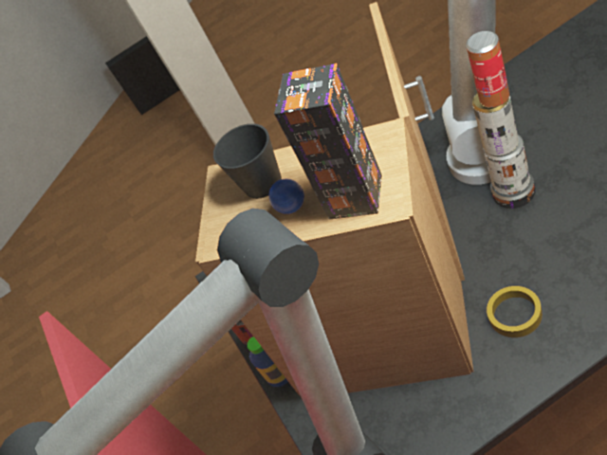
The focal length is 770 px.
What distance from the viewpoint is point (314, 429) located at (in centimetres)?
139.6

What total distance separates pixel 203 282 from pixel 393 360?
0.528 meters

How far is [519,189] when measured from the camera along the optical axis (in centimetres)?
150.9

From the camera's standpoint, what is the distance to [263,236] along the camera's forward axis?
86.6 cm

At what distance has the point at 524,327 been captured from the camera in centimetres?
135.0

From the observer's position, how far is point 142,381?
2.960ft

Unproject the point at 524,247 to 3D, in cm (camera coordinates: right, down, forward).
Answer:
(42.4, 3.9, 147.9)

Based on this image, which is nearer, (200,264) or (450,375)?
(200,264)

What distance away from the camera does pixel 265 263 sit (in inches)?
33.18

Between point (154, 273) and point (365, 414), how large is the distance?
176.5cm

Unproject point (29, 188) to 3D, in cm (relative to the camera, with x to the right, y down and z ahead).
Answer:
(-124.3, -17.9, 349.8)

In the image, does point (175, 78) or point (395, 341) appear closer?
point (395, 341)

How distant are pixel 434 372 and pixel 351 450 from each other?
0.258 m

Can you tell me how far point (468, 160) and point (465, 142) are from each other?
0.052 metres

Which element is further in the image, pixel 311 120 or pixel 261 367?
pixel 261 367

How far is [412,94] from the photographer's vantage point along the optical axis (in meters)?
3.112

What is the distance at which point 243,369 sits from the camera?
8.434 ft

